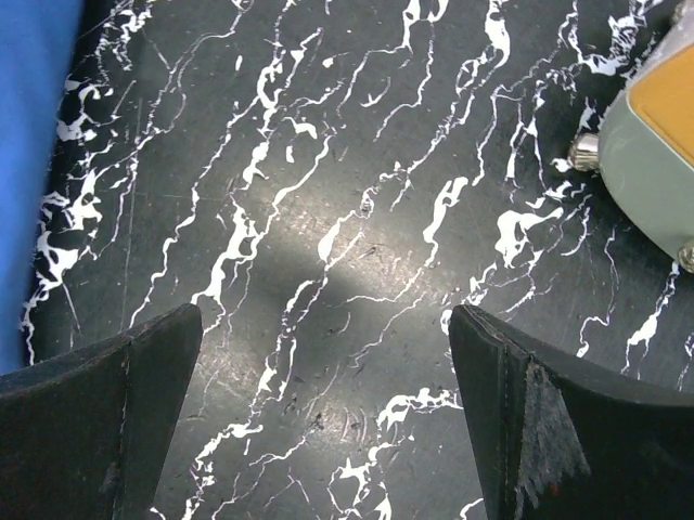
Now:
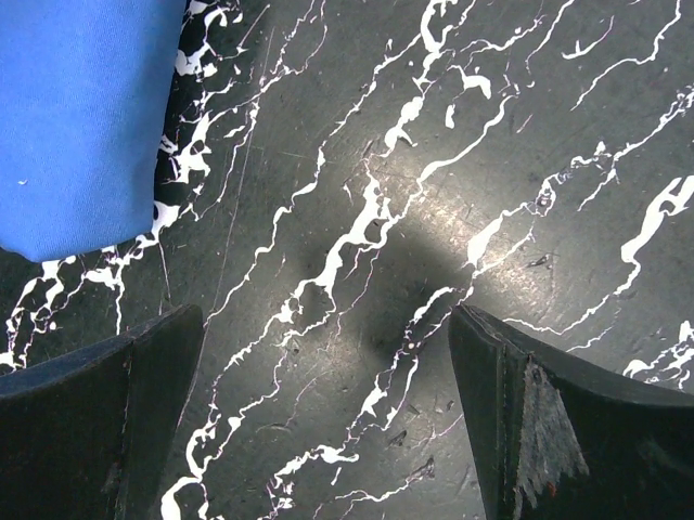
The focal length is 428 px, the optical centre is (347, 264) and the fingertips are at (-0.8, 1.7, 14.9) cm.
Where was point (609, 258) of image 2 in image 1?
[417, 241]
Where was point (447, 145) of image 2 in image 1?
[290, 176]
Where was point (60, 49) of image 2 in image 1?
out of view
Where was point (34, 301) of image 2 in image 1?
out of view
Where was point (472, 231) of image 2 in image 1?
[319, 236]
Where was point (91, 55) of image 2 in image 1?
out of view
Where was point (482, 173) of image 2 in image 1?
[319, 193]
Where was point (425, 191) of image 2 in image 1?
[280, 211]
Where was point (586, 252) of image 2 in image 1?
[400, 240]
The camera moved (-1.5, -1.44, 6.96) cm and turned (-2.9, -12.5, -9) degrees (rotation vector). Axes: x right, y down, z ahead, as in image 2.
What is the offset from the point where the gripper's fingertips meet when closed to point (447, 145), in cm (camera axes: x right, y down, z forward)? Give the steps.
In image 1: (290, 176)
Lens distortion: small
With the camera's turn undone = (290, 176) rotated by (2.9, 12.5, 9) degrees = (400, 153)
Shift in x = 400 - 447 = -47 px
Pixels from centre = 400 - 347 = 53 px
Depth = (focal length * move right - pixels from centre * move ahead) / shift = (428 * (-1.5) - 53 * 6.96) / (-47) = (-642 - 368.88) / (-47) = -1010.88 / (-47) = 21.5 cm
Right of the camera = (x - centre x) * depth / focal length = (447 - 347) * 21.5 / 428 = 5.0 cm
Down from the camera = (y - centre y) * depth / focal length = (145 - 264) * 21.5 / 428 = -6.0 cm
From the fingertips = (right, down, depth) - fingertips = (5.0, -6.0, 21.5) - (-0.8, 1.7, 14.9) = (5.8, -7.7, 6.6) cm
Between the fingers? no
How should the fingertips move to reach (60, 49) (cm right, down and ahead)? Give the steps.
In image 1: out of view, so can't triangulate
Estimated depth ≈ 16.3 cm
Right of the camera ≈ -11.1 cm
Down from the camera ≈ -8.3 cm
From the fingertips = (right, down, depth) - fingertips = (-11.1, -8.3, 16.3) - (-0.8, 1.7, 14.9) = (-10.3, -10.0, 1.4) cm
Between the fingers? no
